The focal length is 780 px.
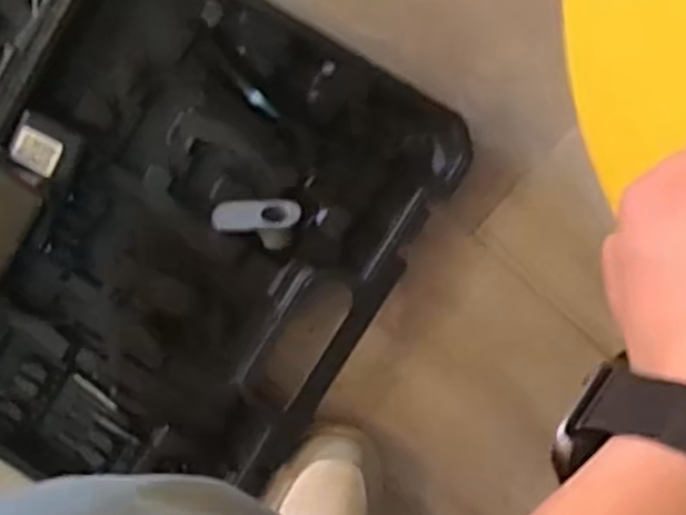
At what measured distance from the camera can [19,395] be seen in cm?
61.9

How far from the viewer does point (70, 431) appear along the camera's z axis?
626mm

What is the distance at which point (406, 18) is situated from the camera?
2.062ft

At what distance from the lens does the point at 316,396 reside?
2.024 feet

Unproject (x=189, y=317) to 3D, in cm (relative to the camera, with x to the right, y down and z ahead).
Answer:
(-12.3, 4.8, 61.8)

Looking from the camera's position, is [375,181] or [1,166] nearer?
[1,166]

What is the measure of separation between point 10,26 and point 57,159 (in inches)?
4.86

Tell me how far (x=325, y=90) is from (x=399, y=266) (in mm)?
148

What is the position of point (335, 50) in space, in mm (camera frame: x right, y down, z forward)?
(-7, -160, 615)

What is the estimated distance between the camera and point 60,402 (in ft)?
2.051

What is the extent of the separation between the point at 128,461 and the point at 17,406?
0.103 m

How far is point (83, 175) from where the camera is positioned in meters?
0.601

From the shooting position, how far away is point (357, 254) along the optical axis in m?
0.633

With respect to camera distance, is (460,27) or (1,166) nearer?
(1,166)

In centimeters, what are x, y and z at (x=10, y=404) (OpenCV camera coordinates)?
(-27.6, 12.2, 61.8)

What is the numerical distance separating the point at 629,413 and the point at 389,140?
1.340 feet

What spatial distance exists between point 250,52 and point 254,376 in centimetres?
25.3

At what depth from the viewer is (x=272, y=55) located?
0.611 m

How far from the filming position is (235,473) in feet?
2.036

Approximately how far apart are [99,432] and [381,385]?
23.6 cm
